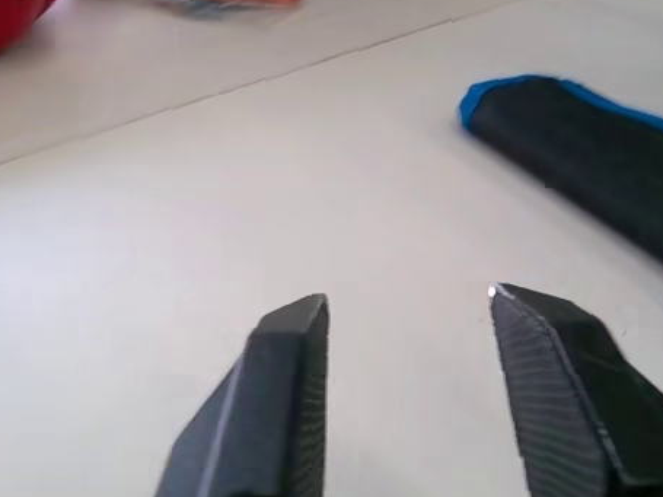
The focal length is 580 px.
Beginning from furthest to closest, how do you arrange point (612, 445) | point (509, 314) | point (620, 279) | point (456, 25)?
point (456, 25), point (620, 279), point (509, 314), point (612, 445)

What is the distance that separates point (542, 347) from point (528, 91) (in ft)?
0.734

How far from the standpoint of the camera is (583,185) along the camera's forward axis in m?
0.225

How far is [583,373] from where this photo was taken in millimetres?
65

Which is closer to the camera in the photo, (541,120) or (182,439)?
(182,439)

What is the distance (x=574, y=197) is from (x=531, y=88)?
0.071m

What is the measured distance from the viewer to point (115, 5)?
38.1 centimetres

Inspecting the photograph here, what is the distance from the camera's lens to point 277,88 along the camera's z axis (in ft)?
0.956

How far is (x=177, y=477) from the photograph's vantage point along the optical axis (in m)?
0.062

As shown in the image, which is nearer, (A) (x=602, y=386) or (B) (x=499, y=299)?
(A) (x=602, y=386)

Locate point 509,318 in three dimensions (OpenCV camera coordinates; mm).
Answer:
(27, 11, 87)

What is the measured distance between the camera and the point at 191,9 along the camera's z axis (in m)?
0.370

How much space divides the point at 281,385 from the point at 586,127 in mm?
228

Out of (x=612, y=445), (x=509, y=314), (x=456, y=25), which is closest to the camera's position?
(x=612, y=445)

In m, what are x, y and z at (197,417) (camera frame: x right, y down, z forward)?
(-0.016, 0.020, 0.067)

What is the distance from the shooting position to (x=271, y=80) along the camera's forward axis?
0.299 m

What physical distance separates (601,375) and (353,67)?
0.894 feet

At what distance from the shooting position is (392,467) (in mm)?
115

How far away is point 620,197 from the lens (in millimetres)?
218

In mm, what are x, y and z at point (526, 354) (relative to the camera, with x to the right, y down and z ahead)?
(27, 15, 79)

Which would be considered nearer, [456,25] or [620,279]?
[620,279]

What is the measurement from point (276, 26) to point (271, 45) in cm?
3.0

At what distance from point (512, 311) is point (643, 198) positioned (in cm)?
16.2
